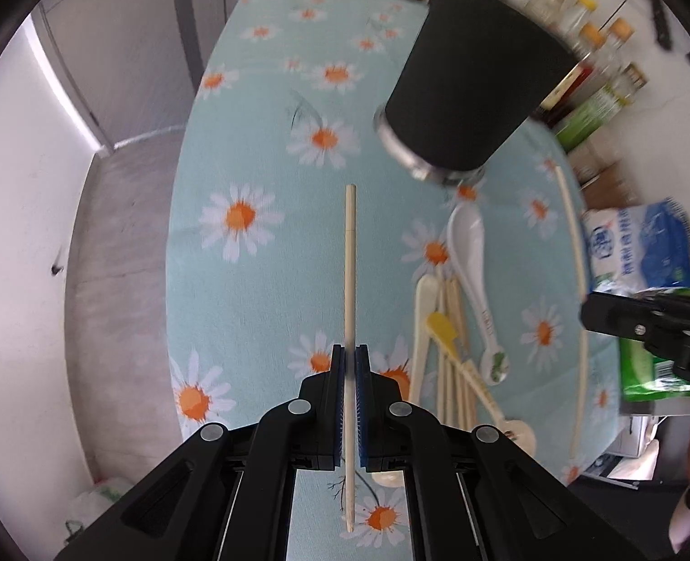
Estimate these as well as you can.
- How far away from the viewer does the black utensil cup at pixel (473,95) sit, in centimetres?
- Roughly 13.9 centimetres.
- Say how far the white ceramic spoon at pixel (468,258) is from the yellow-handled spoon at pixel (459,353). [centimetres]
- Roughly 7.5 centimetres.
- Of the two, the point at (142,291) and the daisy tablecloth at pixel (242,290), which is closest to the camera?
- The daisy tablecloth at pixel (242,290).
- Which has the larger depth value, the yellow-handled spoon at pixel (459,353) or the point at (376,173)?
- The point at (376,173).
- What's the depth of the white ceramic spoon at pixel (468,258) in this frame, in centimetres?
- Roughly 20.4 centimetres.
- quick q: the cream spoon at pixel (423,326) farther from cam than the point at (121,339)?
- No.
